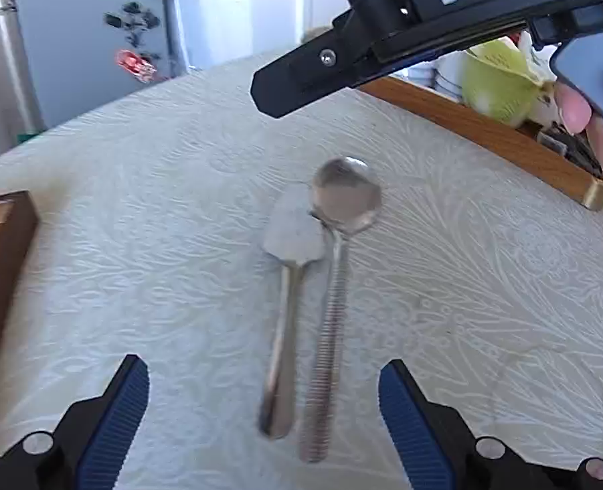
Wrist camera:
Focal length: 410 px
- In this image, which is closer: the spot at pixel column 197, row 343 or the spot at pixel column 181, row 201? Format: JSON
- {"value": "spot at pixel column 197, row 343"}
- The spot at pixel column 150, row 322 is how far from the camera in m? Format: JSON
- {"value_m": 0.195}
- Taking 0.39 m as the threshold, is the spot at pixel column 118, row 43 beyond it from the camera? Format: JSON
- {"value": true}
- Find the depth of the spot at pixel column 134, row 32. Use m. Format: JSON
- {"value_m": 0.796}
- In this picture, how far from the camera is the spot at pixel column 141, row 268 in m? Format: JSON
- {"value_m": 0.222}
- Give me the range from the camera to the spot at pixel column 432, row 200. Use m. Format: JSON
- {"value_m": 0.281}
- Measure how far the spot at pixel column 197, row 343 and the spot at pixel column 141, row 268 are from each other. Use m. Format: JSON
- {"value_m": 0.063}
